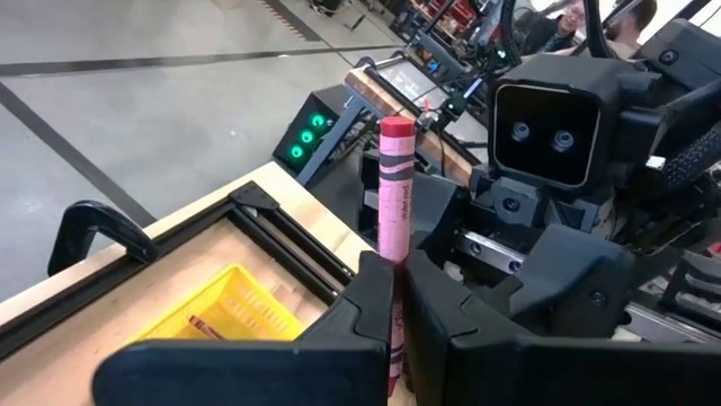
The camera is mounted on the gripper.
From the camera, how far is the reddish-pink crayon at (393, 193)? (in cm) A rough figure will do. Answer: It's about 9 cm away.
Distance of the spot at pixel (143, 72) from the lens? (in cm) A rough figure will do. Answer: 204 cm.
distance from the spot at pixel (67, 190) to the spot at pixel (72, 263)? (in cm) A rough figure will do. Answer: About 119 cm.
